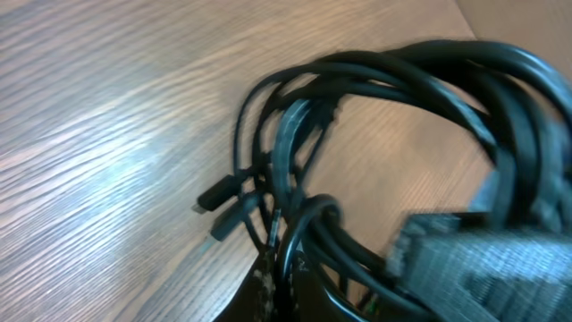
closer to camera: the spot at <440, 249> or the spot at <378, 224>? Answer in a sentence.
Answer: Comparing the spot at <440, 249> and the spot at <378, 224>, the smaller distance from the camera belongs to the spot at <440, 249>.
Say whether the spot at <57, 205> is located less than 14 cm from the camera that shot this. Return a boolean.
Answer: false
As seen in the photo, which lies farther from the camera: the spot at <328, 143> or the spot at <142, 58>? Answer in a sentence.
Answer: Of the spot at <328, 143> and the spot at <142, 58>, the one sitting further away is the spot at <328, 143>.
The spot at <286, 132> and the spot at <243, 303>: which of them is farther from the lens? Answer in a sentence.
Answer: From the camera's viewpoint, the farther of the spot at <286, 132> and the spot at <243, 303> is the spot at <286, 132>.
What distance separates the spot at <328, 143> from the spot at <243, 303>? (in cm) Answer in a sentence.
Answer: From the spot at <328, 143> to the spot at <243, 303> it is 34.7 cm.
Could you work out the distance between the spot at <142, 58> and the spot at <286, 132>? (in cm) Answer in a sentence.
Answer: The 3D distance between the spot at <142, 58> and the spot at <286, 132> comes to 26.4 cm.
How far is the spot at <378, 224> from the spot at <57, 205>? (in cm) Answer in a sentence.
Answer: A string stretched from the spot at <378, 224> to the spot at <57, 205> would measure 37.5 cm.
